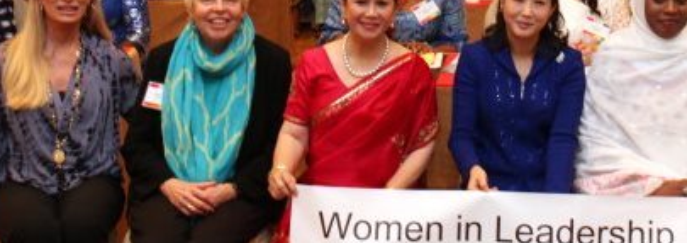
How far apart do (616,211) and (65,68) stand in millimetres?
1678

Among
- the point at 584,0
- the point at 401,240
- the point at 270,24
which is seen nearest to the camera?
the point at 401,240

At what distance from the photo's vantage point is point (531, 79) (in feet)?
12.6

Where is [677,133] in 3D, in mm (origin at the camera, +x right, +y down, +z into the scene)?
(996, 35, 3726)

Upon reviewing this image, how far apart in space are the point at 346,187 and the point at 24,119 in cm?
98

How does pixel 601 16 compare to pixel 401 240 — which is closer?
pixel 401 240

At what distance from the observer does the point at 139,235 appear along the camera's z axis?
3783 millimetres

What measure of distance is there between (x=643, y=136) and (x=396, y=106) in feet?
2.46

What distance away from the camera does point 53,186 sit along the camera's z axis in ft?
12.7

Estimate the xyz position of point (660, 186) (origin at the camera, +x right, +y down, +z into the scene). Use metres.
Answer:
(0.92, 0.19, 3.63)

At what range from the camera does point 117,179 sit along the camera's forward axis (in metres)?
3.96

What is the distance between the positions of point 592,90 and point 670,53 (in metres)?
0.27

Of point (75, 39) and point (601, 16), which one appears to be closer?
point (75, 39)

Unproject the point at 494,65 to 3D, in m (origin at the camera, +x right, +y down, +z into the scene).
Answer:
(0.46, -0.17, 3.86)

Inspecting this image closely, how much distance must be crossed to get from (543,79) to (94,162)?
53.6 inches

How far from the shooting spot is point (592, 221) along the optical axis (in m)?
3.37

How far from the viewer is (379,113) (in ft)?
12.4

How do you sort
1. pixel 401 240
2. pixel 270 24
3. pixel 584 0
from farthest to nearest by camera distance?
1. pixel 270 24
2. pixel 584 0
3. pixel 401 240

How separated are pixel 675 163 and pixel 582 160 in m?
0.29

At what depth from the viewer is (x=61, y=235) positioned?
3760 mm

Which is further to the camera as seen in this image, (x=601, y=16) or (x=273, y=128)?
(x=601, y=16)

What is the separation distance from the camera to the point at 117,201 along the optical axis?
12.8 feet

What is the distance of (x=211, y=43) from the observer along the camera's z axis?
12.8ft
